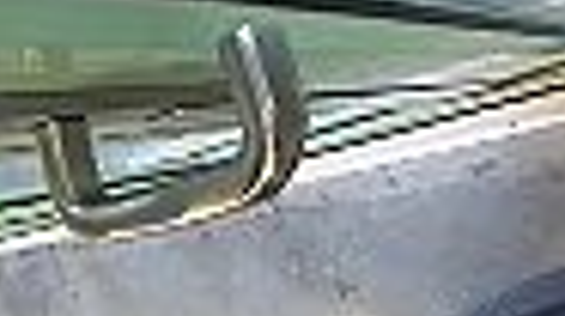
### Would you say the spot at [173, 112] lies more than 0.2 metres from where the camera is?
yes

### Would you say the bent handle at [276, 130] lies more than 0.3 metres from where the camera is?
no

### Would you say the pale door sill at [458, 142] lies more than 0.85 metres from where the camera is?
yes

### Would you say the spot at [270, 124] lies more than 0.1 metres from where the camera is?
yes

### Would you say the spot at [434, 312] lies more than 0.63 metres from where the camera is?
yes

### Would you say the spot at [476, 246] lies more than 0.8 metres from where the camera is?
yes

